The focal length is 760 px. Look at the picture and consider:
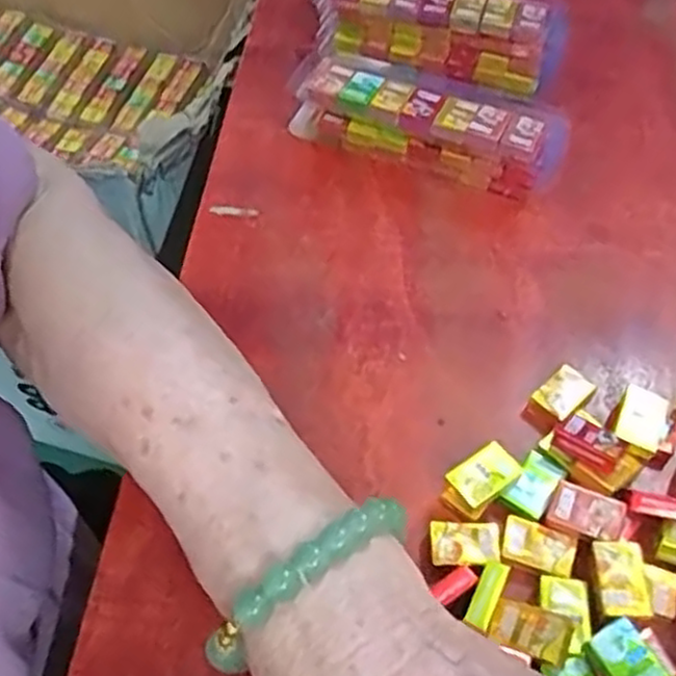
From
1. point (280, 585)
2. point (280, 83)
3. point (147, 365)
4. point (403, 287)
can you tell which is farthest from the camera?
point (280, 83)

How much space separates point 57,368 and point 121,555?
7.3cm

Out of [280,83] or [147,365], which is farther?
[280,83]

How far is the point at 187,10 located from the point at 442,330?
598mm

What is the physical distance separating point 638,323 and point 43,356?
256 mm

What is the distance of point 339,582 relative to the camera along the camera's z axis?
202 mm

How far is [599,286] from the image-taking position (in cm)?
36.4

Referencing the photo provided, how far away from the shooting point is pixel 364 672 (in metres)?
0.186

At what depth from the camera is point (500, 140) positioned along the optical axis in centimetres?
37.5

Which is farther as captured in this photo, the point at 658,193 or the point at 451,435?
the point at 658,193

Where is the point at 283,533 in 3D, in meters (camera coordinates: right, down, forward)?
(-0.015, 0.052, 0.204)

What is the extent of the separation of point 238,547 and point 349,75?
0.274 m

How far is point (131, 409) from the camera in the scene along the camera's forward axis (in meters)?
0.235

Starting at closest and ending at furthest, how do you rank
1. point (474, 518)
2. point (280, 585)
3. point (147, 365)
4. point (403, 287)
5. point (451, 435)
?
point (280, 585), point (147, 365), point (474, 518), point (451, 435), point (403, 287)

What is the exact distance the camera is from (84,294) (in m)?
0.254

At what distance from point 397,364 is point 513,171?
0.123m

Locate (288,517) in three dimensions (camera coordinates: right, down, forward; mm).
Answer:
(-14, 49, 208)

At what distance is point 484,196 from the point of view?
0.399m

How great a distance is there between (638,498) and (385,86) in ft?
0.770

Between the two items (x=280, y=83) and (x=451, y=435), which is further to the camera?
(x=280, y=83)

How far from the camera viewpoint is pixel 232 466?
0.220m

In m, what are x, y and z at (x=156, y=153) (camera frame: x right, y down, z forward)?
(-0.119, -0.121, 0.501)

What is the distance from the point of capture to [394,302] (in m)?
0.357
